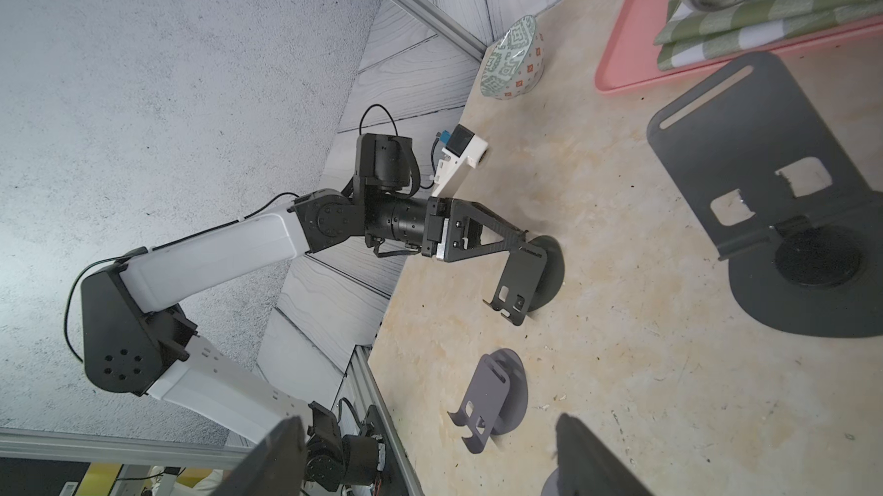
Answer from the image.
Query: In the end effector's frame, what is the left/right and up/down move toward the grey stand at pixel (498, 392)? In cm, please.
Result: right 6.8 cm; down 20.0 cm
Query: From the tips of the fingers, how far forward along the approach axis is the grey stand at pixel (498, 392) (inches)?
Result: 7.1 in
